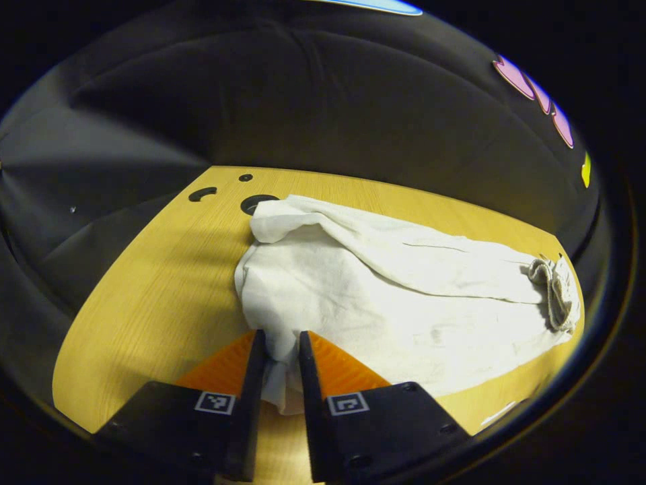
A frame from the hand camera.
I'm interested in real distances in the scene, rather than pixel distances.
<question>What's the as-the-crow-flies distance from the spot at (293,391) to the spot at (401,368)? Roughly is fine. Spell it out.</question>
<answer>eight centimetres</answer>
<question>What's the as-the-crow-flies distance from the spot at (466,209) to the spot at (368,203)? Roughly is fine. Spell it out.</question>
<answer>twenty-one centimetres</answer>
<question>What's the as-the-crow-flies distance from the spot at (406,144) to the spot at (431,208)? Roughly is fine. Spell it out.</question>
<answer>twelve centimetres</answer>
